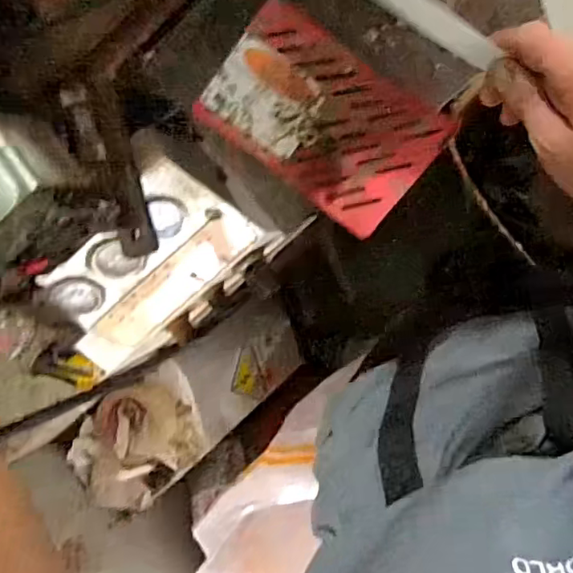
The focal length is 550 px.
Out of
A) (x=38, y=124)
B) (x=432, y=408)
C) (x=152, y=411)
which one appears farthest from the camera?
(x=152, y=411)

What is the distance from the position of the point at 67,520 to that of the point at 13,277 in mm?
549

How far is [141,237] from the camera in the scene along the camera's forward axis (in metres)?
0.57

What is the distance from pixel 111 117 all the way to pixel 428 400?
395 millimetres

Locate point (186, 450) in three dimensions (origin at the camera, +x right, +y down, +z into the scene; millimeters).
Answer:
(-137, 230, 912)

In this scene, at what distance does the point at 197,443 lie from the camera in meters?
0.92

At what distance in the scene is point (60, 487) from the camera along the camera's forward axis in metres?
0.91

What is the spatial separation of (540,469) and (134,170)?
0.44 m

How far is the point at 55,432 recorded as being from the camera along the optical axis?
34.64 inches

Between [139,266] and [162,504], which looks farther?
[162,504]

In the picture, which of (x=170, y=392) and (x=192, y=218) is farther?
(x=170, y=392)

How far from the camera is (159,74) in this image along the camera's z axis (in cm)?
55.8

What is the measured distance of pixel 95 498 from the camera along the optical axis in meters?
0.94

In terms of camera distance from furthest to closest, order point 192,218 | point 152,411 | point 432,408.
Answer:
point 152,411, point 192,218, point 432,408

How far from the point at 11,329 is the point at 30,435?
416mm

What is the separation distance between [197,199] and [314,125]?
0.20 metres

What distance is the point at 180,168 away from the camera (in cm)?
61.8

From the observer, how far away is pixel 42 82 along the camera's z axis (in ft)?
1.71

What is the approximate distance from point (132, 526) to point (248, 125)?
69.7 cm

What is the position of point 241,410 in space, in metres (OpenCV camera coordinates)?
(-0.065, 0.197, 1.016)

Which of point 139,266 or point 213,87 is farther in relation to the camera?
point 139,266

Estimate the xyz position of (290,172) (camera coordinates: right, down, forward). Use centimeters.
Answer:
(0.5, -10.9, 50.7)

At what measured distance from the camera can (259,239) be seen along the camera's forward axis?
2.282 feet
